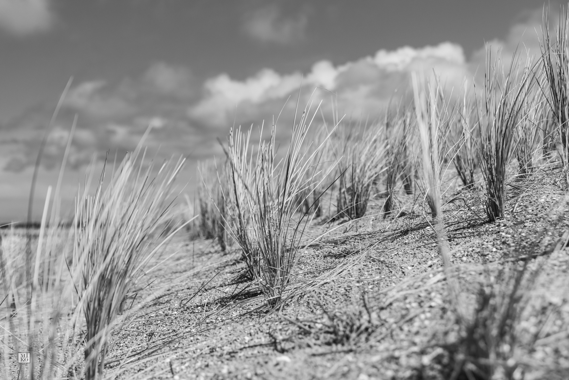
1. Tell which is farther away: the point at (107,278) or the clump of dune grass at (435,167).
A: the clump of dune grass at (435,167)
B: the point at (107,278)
A: the clump of dune grass at (435,167)
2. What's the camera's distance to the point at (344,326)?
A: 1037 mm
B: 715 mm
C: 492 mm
B: 715 mm
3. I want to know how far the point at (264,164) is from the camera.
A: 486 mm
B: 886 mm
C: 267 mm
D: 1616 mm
B: 886 mm
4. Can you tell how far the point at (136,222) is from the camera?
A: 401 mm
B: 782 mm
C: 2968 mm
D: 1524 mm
B: 782 mm
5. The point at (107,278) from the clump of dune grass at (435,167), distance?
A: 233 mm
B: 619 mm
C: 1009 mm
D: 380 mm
B: 619 mm
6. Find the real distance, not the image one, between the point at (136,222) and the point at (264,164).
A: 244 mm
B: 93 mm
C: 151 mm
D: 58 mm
A: 244 mm
